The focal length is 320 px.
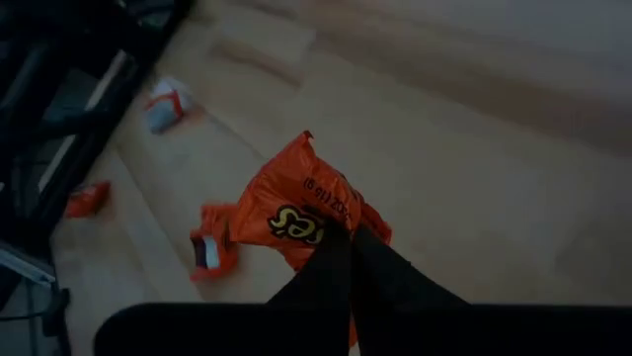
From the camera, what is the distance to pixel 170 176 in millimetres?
387

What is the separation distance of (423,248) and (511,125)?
0.307 feet

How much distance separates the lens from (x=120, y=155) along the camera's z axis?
481mm

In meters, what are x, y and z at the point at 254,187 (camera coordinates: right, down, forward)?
(-0.023, 0.003, 0.115)

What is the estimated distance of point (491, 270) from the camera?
0.18m

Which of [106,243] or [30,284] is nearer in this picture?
[106,243]

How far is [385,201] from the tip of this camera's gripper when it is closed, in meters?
0.12

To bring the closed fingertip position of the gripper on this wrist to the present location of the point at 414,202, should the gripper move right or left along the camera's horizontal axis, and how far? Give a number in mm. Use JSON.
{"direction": "right", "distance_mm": 54}

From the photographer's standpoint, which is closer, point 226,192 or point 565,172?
point 565,172

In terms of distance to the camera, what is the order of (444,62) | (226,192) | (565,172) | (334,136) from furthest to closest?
(226,192) → (334,136) → (444,62) → (565,172)

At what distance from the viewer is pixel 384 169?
0.23 m

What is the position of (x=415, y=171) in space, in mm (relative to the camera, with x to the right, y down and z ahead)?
(67, -6, 221)

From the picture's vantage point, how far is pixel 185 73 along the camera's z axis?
1.473ft

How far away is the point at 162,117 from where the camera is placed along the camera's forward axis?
41.1 cm

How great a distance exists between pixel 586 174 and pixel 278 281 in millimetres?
210

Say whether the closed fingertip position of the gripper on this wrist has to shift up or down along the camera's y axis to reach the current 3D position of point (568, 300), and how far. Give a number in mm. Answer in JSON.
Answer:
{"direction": "down", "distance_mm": 41}

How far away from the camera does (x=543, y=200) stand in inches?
6.90

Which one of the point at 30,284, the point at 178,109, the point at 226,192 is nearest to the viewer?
the point at 226,192

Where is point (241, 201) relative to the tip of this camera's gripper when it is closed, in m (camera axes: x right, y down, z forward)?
(-0.039, -0.011, 0.010)

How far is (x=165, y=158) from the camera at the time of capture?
1.330ft

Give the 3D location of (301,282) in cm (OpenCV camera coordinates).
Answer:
(-0.3, 2.0, 6.4)

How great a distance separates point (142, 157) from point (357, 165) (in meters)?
0.33

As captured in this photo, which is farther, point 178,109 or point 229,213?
point 178,109

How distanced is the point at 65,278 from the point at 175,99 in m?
0.31

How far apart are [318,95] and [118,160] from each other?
1.176 ft

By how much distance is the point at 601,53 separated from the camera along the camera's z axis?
182 millimetres

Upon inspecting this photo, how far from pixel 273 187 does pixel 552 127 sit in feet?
0.56
